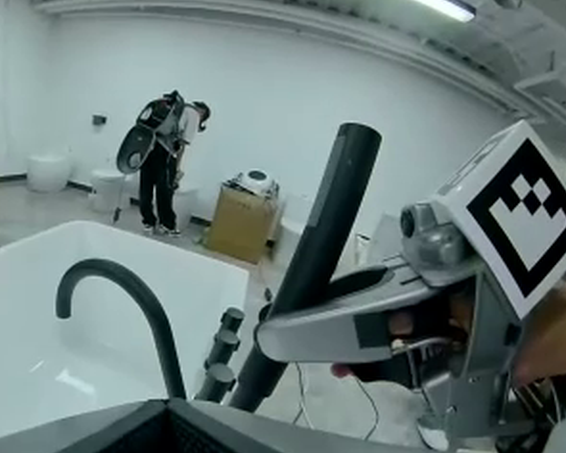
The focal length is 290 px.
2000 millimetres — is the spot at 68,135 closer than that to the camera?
no
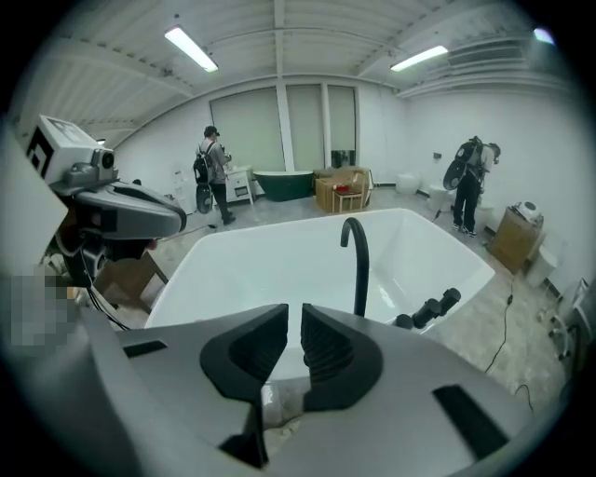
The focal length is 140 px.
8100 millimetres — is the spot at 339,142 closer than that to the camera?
yes
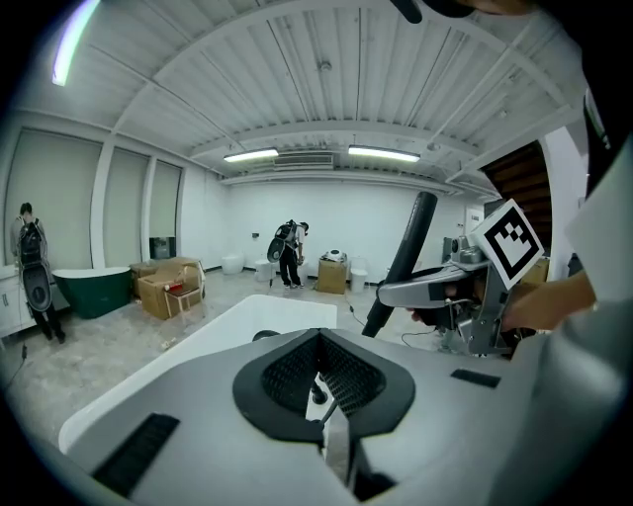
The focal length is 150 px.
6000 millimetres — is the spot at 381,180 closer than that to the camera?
yes
